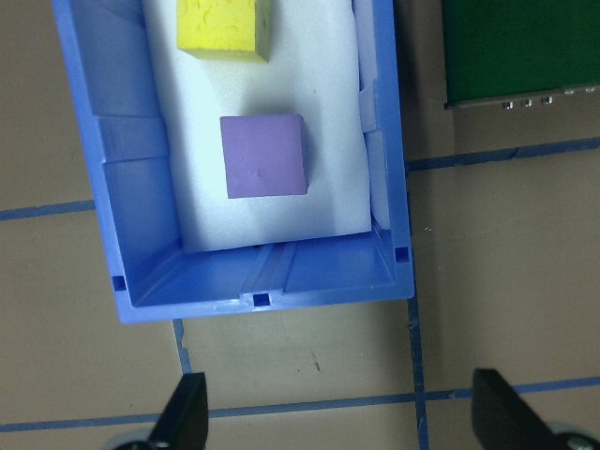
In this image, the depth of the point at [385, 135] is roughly two hundred sixty-six millimetres.
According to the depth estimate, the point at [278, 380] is four hundred fifty-nine millimetres from the camera.
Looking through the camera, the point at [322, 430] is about four hundred sixty-nine millimetres away.
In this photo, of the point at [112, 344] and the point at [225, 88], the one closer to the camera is the point at [225, 88].
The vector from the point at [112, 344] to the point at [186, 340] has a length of eighty-one millimetres.
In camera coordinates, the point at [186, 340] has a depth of four hundred fifty-seven millimetres.
